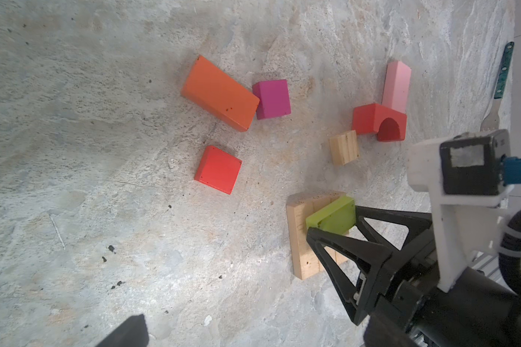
Q1. If this photo were mirrored by mistake, on which side of the pink brick located at (x=394, y=101) would the red cube located at (x=218, y=169) appear, right or left?
A1. right

Q2. Discarding the one that sits lower in the picture, which of the orange brick located at (x=211, y=89) or the small tan block located at (x=342, y=143) is kept?
A2. the orange brick

Q3. To put a marker next to the pink brick located at (x=394, y=101) on the side nearest the magenta cube located at (x=270, y=90), should it go on the left or right of the pink brick located at (x=394, y=101) in the photo?
A3. left

Q4. Measuring distance in pixels from the image's bottom edge, which of the orange brick located at (x=211, y=89) or the small tan block located at (x=342, y=143) is closer?
A4. the small tan block

Q5. Suppose two grippers wait at opposite side edges of the image. Which one, left or right, has the shorter reach to the small tan block located at (x=342, y=143)?
A5. right

